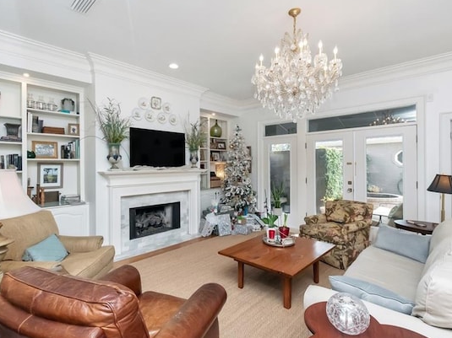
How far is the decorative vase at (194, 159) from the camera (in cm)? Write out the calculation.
Opposite edges: (194, 150), (194, 167)
Actual size ≈ 35.2 cm
Size in the image = 167 − 150 = 17 px
Focal length ≈ 250 px
Depth = focal length × actual size / size in the image = 250 × 35.2 / 17 = 517.6 cm
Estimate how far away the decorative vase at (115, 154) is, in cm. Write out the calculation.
Opposite edges: (114, 143), (114, 168)
Actual size ≈ 38.2 cm
Size in the image = 168 − 143 = 25 px
Depth = focal length × actual size / size in the image = 250 × 38.2 / 25 = 382.0 cm
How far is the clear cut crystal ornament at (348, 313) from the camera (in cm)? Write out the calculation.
Opposite edges: (326, 314), (369, 314)
Actual size ≈ 20.6 cm
Size in the image = 369 − 326 = 43 px
Depth = focal length × actual size / size in the image = 250 × 20.6 / 43 = 119.8 cm
